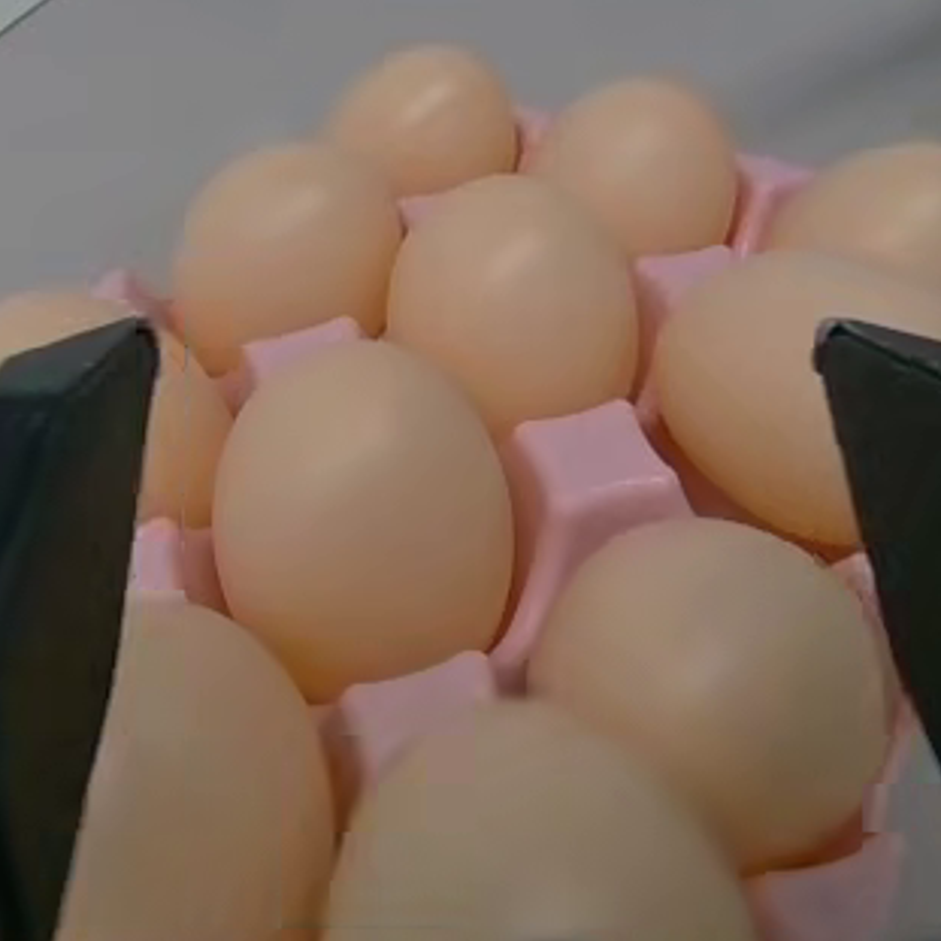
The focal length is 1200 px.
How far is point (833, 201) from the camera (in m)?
0.200
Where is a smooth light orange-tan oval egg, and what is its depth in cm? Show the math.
Location: (703, 639)
Opposite edges: (594, 556), (868, 790)
Apparent size = √((868 - 594)² + (790 - 556)²) = 360 px
Actual size ≈ 3.7 cm
Depth = focal length × actual size / apparent size = 1200 × 3.7 / 360 = 12.3 cm
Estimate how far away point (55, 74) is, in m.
0.338
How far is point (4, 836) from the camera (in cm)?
6.5
